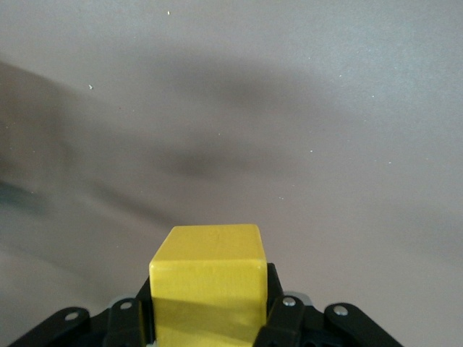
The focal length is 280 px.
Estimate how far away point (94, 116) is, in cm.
40.7
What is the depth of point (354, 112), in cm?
31.9
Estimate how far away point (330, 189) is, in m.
0.36
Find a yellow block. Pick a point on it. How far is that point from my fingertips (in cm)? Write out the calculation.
Where the fingertips would meet: pixel (214, 276), depth ≈ 16.4 cm
Yellow block: pixel (207, 269), depth ≈ 11.5 cm
Forward = object depth − fingertip depth = 11.5 − 16.4 = -4.9 cm
Right of the fingertips ≈ 0.0 cm
Down from the fingertips ≈ -2.1 cm
Straight-line distance = √(forward² + right² + down²) = √((-4.9)² + 0.0² + (-2.1)²) = 5.3 cm
